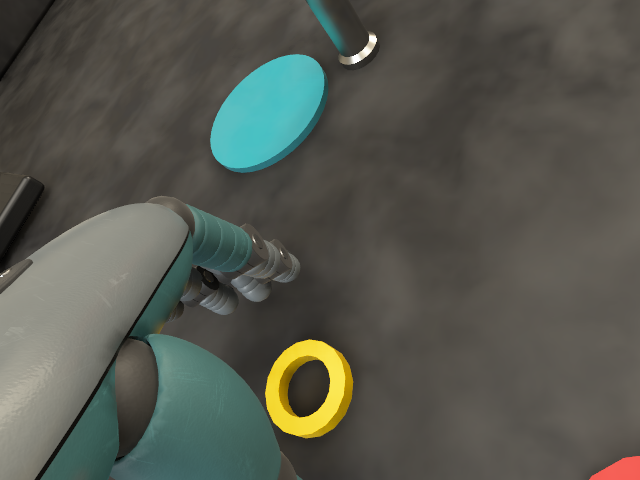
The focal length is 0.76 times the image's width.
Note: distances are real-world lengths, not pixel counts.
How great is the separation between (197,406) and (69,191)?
1.267 ft

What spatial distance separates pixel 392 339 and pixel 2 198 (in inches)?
15.11

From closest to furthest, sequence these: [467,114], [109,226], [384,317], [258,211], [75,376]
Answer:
[75,376], [109,226], [384,317], [467,114], [258,211]

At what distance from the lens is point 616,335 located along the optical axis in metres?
0.16

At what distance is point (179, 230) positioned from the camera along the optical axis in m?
0.13

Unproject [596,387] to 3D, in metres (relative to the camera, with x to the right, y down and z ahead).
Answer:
(0.090, 0.048, 0.160)

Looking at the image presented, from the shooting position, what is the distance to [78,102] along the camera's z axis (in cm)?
50.2

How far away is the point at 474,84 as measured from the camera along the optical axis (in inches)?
9.61

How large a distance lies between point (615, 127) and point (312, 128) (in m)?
0.16

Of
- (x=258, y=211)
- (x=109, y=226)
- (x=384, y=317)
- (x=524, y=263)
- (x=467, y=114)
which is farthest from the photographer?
(x=258, y=211)

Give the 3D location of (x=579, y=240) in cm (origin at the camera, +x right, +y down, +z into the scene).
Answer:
(9.7, 0.0, 18.4)

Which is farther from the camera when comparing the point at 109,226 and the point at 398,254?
the point at 398,254

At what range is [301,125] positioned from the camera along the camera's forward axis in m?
0.29

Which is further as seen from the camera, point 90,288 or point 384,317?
point 384,317

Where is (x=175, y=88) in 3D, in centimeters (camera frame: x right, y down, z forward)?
(-11.9, -12.5, 40.6)

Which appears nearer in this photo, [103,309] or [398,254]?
[103,309]

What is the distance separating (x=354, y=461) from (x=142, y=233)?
0.418ft

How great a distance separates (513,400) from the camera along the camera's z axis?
171 mm

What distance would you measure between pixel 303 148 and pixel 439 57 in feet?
0.29

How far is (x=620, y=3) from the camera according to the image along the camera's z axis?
0.726 ft

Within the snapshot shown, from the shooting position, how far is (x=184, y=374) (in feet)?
0.31

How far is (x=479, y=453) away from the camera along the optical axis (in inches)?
6.67

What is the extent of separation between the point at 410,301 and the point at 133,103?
1.105 ft
